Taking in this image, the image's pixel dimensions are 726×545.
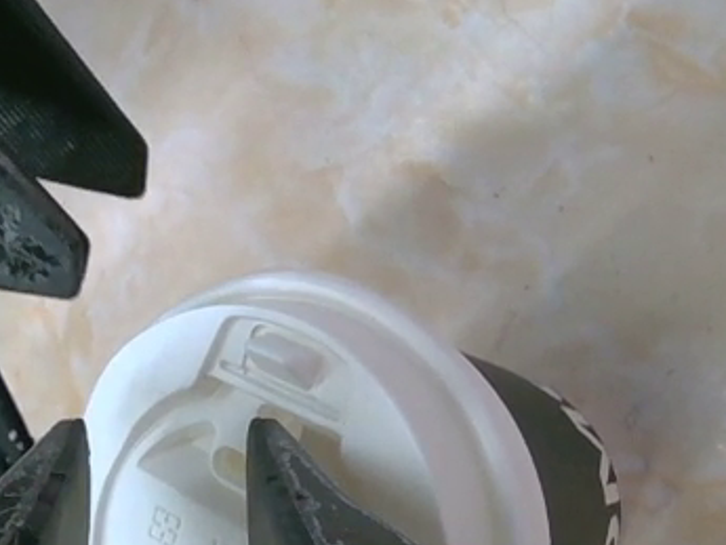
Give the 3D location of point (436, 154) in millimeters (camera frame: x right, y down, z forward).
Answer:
(20, -34, 275)

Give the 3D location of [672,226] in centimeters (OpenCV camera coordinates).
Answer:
(7.4, -1.1, 24.1)

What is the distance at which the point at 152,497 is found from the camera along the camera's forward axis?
15.4cm

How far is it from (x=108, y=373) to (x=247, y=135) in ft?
0.525

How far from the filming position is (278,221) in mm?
298

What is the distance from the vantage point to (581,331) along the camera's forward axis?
24.8 cm

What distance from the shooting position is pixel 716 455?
22.8 centimetres

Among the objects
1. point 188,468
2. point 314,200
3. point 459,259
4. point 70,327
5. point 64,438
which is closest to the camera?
point 64,438

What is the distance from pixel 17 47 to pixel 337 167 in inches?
5.41

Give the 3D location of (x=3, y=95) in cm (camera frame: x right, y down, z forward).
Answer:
(-7.0, -3.5, 17.0)

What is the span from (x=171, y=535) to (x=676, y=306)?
0.142 meters

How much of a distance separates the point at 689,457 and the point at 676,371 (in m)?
0.021

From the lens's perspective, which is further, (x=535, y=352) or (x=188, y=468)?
(x=535, y=352)

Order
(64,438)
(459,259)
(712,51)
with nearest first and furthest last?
(64,438), (712,51), (459,259)

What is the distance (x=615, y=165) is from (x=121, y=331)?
17.6cm

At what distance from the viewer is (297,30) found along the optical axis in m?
0.306

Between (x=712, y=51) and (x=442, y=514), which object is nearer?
(x=442, y=514)

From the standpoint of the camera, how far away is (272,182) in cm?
30.2

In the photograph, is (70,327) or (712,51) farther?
(70,327)

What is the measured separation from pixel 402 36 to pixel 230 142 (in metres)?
0.068

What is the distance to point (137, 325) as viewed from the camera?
321mm

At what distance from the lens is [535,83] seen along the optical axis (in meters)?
0.264

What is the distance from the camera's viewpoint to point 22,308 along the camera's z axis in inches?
13.90
